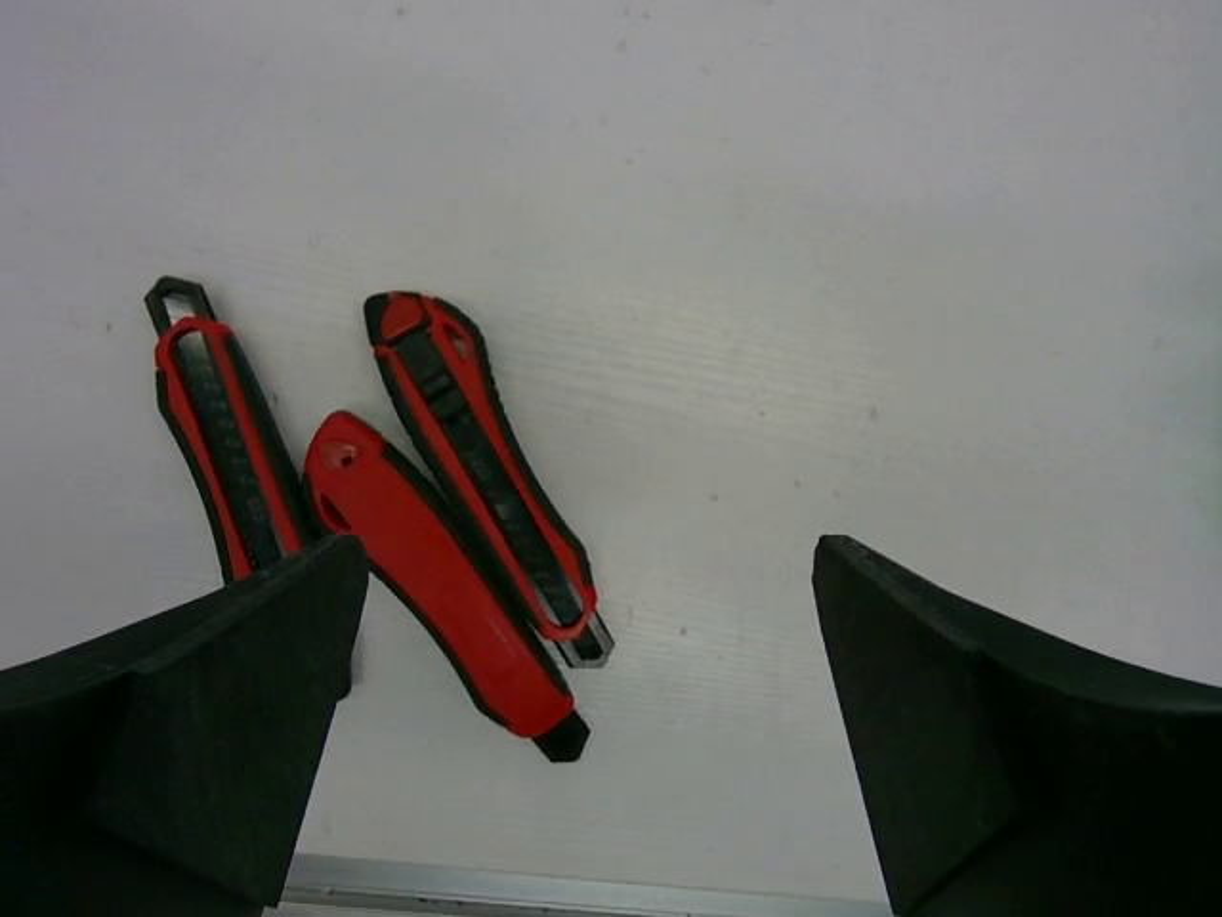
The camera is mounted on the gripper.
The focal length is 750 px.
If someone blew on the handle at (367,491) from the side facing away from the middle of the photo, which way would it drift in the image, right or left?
right
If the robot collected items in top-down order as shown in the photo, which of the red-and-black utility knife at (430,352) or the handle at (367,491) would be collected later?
the handle
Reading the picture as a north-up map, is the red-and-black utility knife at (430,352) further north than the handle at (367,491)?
yes
